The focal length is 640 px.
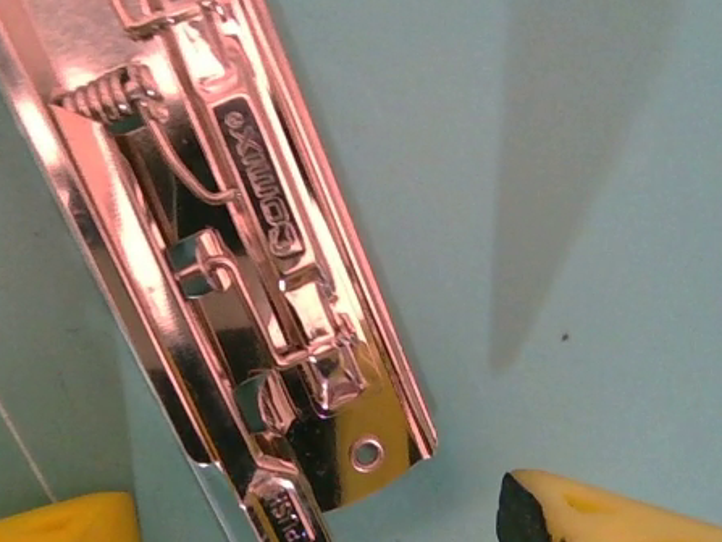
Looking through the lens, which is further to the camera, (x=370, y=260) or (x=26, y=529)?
(x=370, y=260)

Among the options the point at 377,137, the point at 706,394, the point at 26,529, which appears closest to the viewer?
the point at 26,529

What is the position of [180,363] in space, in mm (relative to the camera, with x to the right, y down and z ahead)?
(-25, 13, 86)

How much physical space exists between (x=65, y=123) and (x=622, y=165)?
0.09 m

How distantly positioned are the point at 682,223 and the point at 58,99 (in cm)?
9.9

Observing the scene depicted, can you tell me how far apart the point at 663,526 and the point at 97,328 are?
0.07 m

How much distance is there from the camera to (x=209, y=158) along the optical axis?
84 millimetres

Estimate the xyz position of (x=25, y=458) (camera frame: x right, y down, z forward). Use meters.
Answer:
(-0.047, 0.027, 0.086)

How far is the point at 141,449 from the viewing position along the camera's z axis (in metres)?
0.09

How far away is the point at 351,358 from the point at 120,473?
0.124 ft

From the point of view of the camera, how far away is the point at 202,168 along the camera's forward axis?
0.276 ft

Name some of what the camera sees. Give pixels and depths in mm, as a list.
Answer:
- shiny metal clip (235, 204): 86 mm

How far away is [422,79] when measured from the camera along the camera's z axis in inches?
3.74

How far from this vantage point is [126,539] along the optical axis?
87mm

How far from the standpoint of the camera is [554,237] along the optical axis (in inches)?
4.11

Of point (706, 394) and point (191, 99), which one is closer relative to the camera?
point (191, 99)

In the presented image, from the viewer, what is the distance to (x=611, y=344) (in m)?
0.11

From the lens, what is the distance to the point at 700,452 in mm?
118
